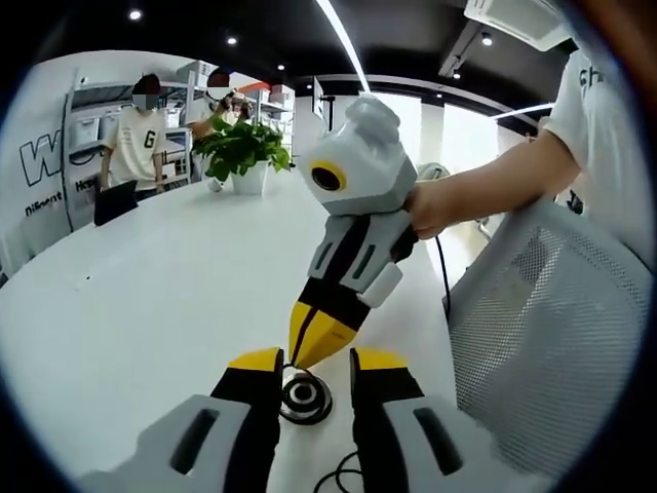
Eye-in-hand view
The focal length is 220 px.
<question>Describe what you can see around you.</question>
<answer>I see a long white table in a bright room with a dark ceiling and strip lights. A person on the right holds a grey, black and yellow gripper device over a small round object on the table, near my own gripper's fingers. Further back there are a potted plant, shelves and two people in light T-shirts.</answer>
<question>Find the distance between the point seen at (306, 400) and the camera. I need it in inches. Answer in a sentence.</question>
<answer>The camera is 5.1 inches from the point seen at (306, 400).</answer>
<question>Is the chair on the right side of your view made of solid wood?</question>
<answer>No, the chair on the right has a grey mesh back.</answer>
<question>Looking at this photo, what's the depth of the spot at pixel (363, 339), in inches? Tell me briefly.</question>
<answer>About 8.3 inches.</answer>
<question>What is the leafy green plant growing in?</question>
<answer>A white pot.</answer>
